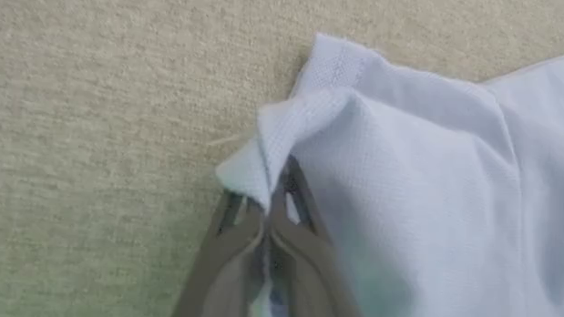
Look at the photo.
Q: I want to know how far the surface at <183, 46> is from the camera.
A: About 5 inches.
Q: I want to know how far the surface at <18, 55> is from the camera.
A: About 4 inches.
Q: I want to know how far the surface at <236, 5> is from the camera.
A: About 6 inches.
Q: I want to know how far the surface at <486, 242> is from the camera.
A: About 6 inches.
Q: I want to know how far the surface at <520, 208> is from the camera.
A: About 6 inches.
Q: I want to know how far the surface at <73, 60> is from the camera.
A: About 5 inches.
